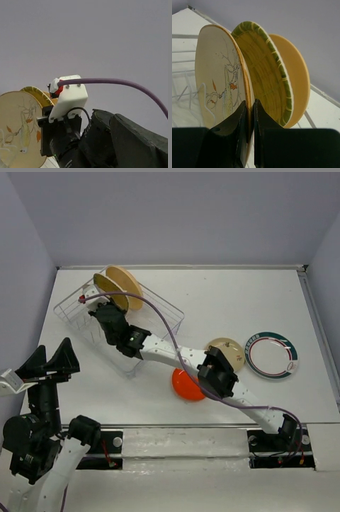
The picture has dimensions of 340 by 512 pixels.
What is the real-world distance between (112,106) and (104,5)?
1.307ft

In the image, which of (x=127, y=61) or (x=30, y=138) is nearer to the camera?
(x=30, y=138)

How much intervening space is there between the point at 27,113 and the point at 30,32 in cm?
34.4

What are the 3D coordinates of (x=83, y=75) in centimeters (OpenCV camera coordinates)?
(-0.4, -3.1, 80.1)

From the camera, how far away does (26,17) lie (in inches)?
26.70

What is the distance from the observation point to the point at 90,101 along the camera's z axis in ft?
2.82

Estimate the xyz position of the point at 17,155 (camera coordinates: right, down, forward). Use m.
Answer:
(-0.161, 0.173, 0.474)

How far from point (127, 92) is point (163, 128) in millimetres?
275

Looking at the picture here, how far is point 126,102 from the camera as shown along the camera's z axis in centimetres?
88.2

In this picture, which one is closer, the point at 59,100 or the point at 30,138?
the point at 59,100

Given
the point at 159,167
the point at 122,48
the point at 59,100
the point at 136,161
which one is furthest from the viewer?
the point at 122,48

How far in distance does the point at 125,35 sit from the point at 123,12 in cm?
7.7

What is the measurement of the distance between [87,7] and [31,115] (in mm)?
415

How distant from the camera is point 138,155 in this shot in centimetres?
10.0

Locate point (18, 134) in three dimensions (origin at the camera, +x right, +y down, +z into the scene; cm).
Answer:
(-15.7, 12.0, 47.6)

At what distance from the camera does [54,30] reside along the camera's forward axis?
0.71m

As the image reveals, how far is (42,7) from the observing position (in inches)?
26.46

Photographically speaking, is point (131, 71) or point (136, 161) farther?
point (131, 71)

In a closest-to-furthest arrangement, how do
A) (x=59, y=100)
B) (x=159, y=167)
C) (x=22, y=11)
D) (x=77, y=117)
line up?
(x=159, y=167)
(x=59, y=100)
(x=77, y=117)
(x=22, y=11)

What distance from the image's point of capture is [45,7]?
67.2 cm

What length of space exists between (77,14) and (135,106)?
449 millimetres

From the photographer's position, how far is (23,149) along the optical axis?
0.47 metres

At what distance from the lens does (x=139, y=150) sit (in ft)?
0.33
